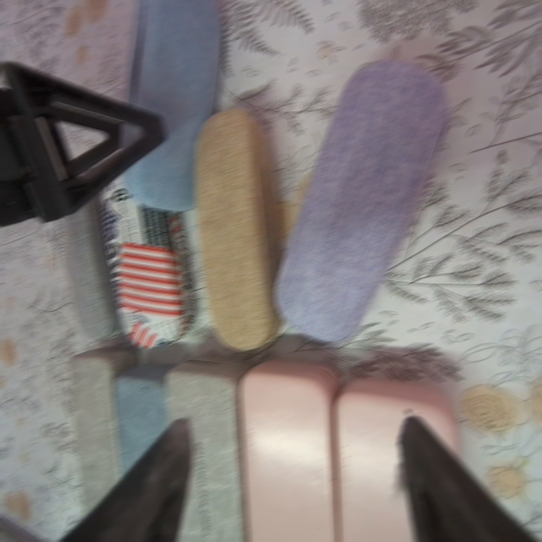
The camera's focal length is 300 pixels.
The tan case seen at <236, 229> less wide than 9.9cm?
yes
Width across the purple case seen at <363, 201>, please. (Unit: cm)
6cm
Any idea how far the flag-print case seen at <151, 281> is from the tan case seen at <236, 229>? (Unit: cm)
10cm
